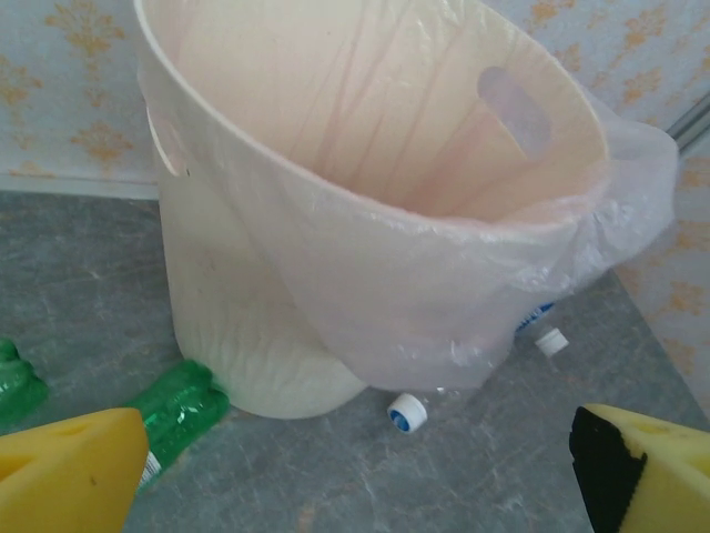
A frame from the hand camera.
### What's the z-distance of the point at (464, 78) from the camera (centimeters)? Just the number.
34.6

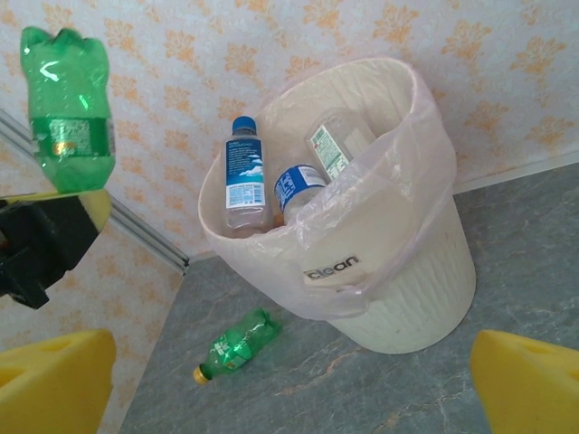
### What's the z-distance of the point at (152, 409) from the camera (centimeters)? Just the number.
65.9

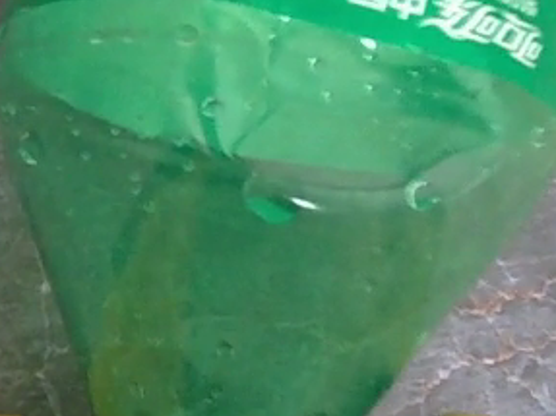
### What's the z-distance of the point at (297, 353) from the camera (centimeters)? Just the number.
7.6

